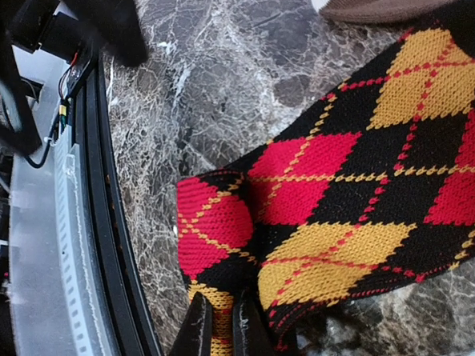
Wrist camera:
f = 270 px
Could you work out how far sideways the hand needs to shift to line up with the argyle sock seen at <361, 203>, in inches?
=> Roughly 1.7 in to the right for the argyle sock seen at <361, 203>.
